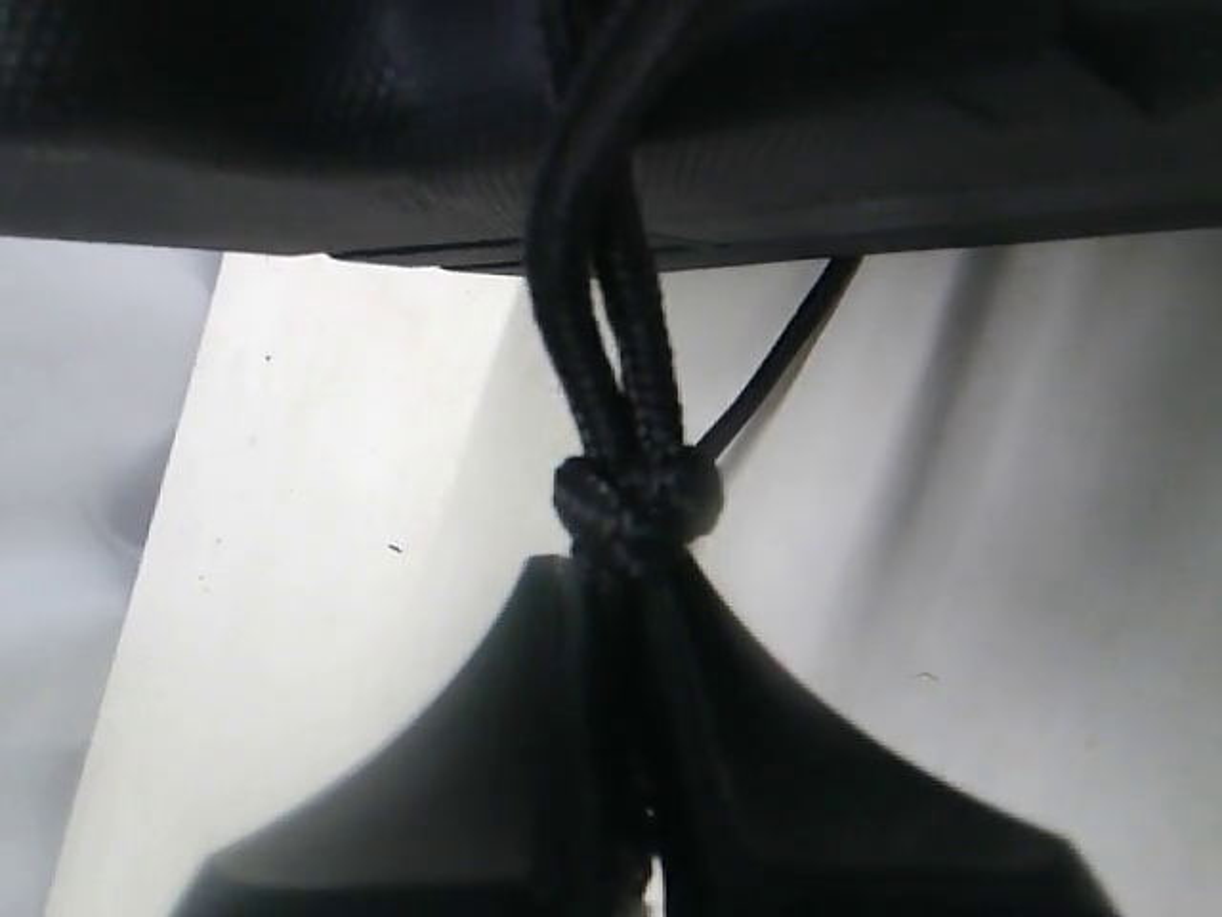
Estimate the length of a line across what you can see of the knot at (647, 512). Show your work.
Physical size ~ 2.1 cm
Edges: (561, 520), (723, 506)
Size in pixels = sqrt((723 - 561)**2 + (520 - 506)**2) = 163 px
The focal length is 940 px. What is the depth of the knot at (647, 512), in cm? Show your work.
Distance from the camera = focal length * physical size / size in pixels = 940 * 2.1 / 163 = 12.1 cm
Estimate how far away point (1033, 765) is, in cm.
21.8
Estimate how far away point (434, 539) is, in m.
0.315
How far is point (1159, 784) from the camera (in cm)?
20.6
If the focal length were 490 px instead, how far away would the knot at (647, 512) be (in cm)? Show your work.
Distance from the camera = focal length * physical size / size in pixels = 490 * 2.1 / 163 = 6.3 cm
